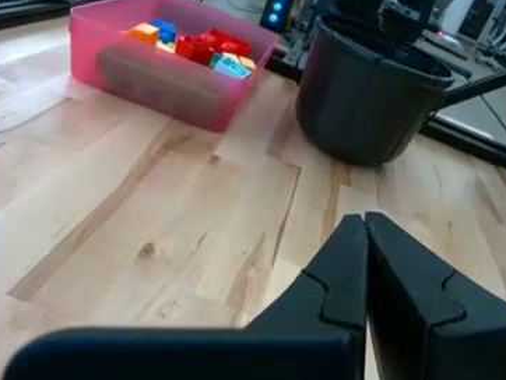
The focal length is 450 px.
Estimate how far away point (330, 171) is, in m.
0.505
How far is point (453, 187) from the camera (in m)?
0.606
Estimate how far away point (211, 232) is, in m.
0.340
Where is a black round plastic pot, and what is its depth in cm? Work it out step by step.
Pixel: (376, 83)
Endpoints: (304, 68), (420, 124)
Span in the image = √((420 - 304)² + (124 - 68)²) = 129 px
Real span ≈ 14.9 cm
Distance = focal length × real span / span in the image = 450 × 14.9 / 129 = 52.0 cm
